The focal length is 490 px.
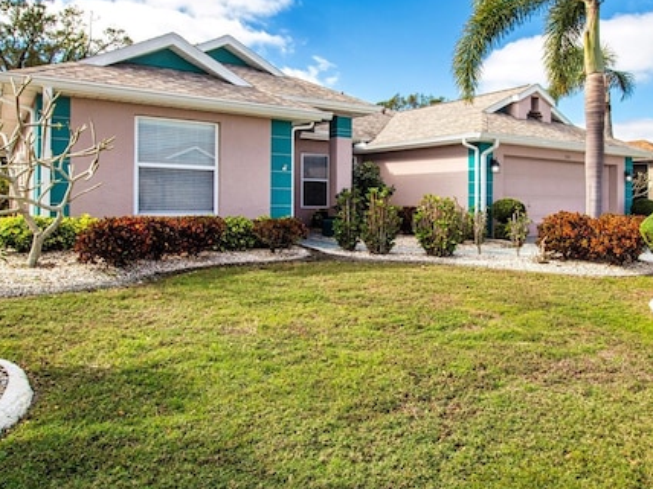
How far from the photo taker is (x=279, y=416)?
362 cm

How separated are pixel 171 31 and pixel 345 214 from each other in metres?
5.79

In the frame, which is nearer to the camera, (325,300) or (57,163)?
(325,300)

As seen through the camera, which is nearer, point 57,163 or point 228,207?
point 57,163

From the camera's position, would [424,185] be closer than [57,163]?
No

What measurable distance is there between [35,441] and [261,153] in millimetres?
8726

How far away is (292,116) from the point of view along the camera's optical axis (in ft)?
37.4

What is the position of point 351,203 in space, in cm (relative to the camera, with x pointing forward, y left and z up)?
(1158, -62, 98)

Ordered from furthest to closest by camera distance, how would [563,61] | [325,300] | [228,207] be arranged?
[563,61], [228,207], [325,300]

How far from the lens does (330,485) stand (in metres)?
2.85

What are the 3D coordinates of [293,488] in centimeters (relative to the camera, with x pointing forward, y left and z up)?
(284, 17, -134)

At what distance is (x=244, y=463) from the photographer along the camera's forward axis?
309 cm

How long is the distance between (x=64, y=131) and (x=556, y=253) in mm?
10336

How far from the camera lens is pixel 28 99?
10.6 metres

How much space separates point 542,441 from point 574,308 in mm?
3741

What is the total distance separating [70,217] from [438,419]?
8654 mm

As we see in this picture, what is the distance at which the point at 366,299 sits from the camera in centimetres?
677

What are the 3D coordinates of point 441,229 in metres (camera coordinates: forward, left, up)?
(10.57, -2.54, 0.34)

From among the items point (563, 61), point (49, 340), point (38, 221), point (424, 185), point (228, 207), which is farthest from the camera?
point (424, 185)

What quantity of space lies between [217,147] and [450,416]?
8.81 meters

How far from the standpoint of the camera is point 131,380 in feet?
14.2

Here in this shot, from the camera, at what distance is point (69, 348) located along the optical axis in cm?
510

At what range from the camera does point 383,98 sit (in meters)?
41.0
